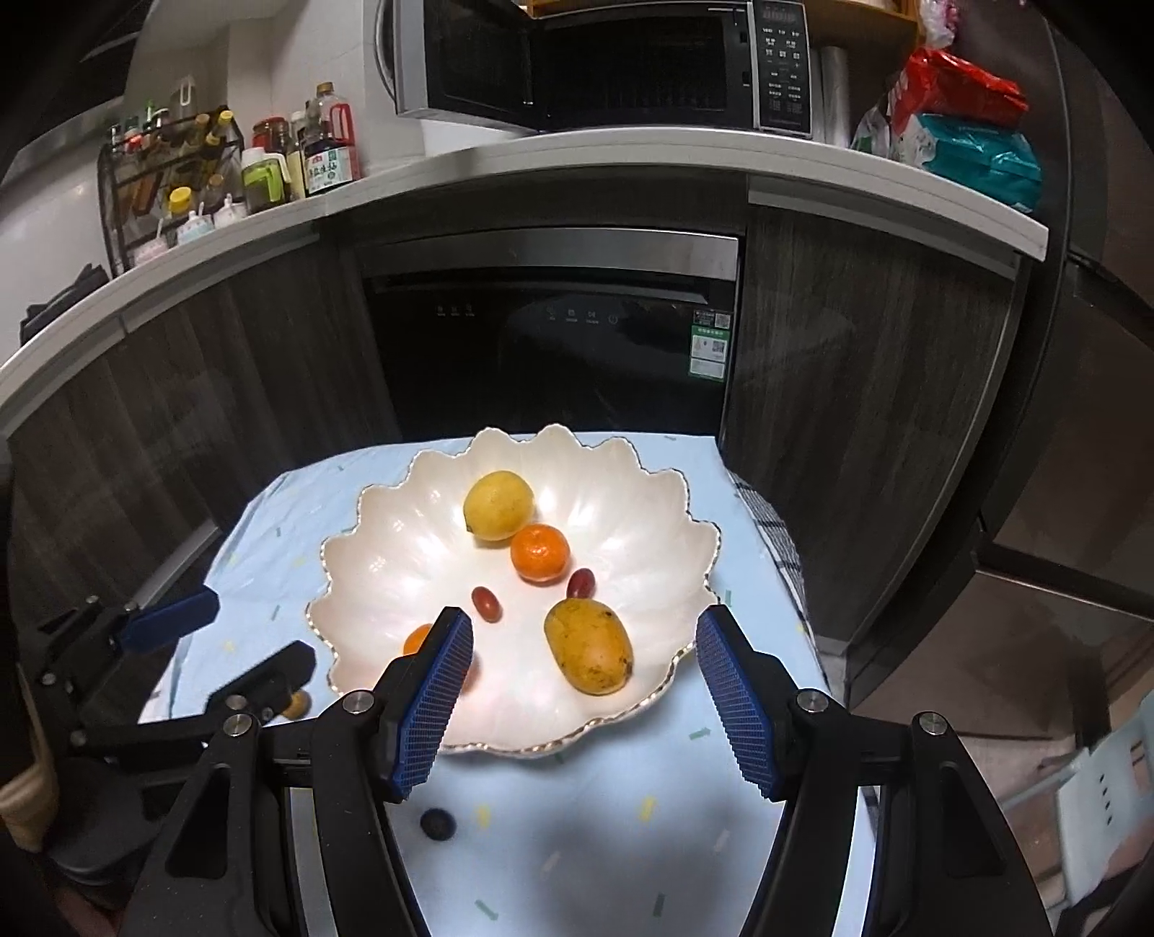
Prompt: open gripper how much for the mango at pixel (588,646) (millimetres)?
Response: Looks like 46 mm.

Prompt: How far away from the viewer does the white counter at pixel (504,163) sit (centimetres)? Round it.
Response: I'd say 38 cm.

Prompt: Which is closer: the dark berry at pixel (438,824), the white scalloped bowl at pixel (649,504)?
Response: The dark berry, by the look of it.

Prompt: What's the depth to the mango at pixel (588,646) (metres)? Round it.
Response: Somewhere near 0.25 m.

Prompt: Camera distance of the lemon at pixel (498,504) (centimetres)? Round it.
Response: 34 cm, roughly.

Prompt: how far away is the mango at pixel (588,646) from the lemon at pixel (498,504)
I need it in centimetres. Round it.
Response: About 14 cm, straight-line.

